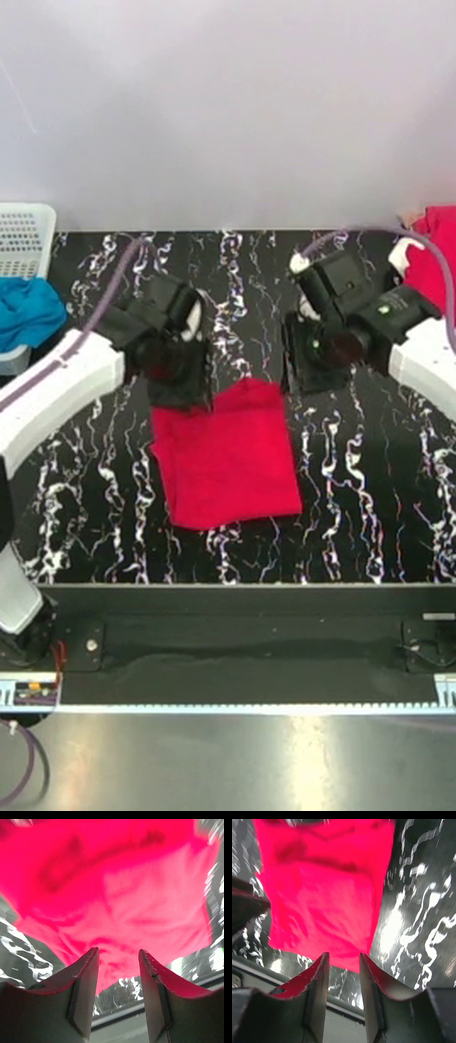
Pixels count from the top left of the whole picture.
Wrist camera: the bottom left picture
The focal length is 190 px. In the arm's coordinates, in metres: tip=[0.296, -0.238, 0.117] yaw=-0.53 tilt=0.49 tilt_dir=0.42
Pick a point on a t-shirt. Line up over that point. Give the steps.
T-shirt: at (111, 884)
Spot straight below the gripper: (100, 916)
Gap right in the image ≈ 0.011 m
Gap up in the image ≈ 0.039 m
Image right, in the arm's axes = (cos(yaw), sin(yaw)) = (cos(-0.53), sin(-0.53)) = (0.863, -0.506)
Image up, in the arm's axes = (-sin(yaw), cos(yaw)) = (0.506, 0.863)
Move = gap right × image right + gap up × image up = 0.011 × (0.863, -0.506) + 0.039 × (0.506, 0.863) = (0.029, 0.028) m
Target = tip + move = (0.296, -0.238) + (0.029, 0.028) = (0.325, -0.210) m
Distance to move = √(0.029² + 0.028²) = 0.040 m
Already lined up (within 0.02 m)? 0.040 ≥ 0.02, so no
